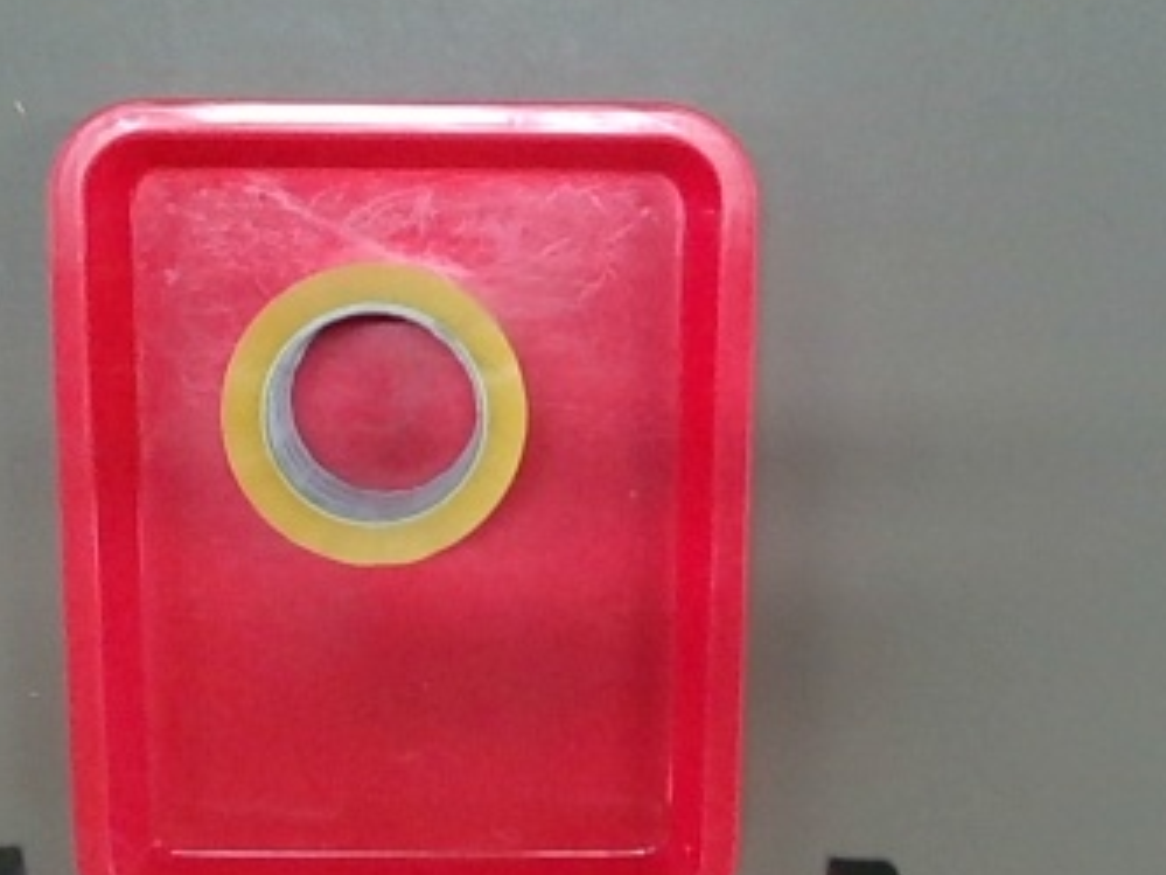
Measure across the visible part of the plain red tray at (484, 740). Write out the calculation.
True span ≈ 26.3 cm
Edge pixels: (64, 521), (744, 521)
Apparent span = 744 − 64 = 680 px
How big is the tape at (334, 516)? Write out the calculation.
True span ≈ 11.1 cm
Edge pixels: (222, 414), (526, 414)
Apparent span = 526 − 222 = 304 px
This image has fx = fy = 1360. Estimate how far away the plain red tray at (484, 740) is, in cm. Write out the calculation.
Depth = focal length × true span ÷ apparent span = 1360 × 26.3 ÷ 680 = 52.6 cm
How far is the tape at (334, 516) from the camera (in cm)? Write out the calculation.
Depth = focal length × true span ÷ apparent span = 1360 × 11.1 ÷ 304 = 49.7 cm
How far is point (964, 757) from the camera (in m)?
0.568
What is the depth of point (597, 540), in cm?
55.4
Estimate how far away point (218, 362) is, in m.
0.541
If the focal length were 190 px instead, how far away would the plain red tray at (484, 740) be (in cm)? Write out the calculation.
Depth = focal length × true span ÷ apparent span = 190 × 26.3 ÷ 680 = 7.3 cm
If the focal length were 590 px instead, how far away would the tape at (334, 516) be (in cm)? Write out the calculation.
Depth = focal length × true span ÷ apparent span = 590 × 11.1 ÷ 304 = 21.5 cm
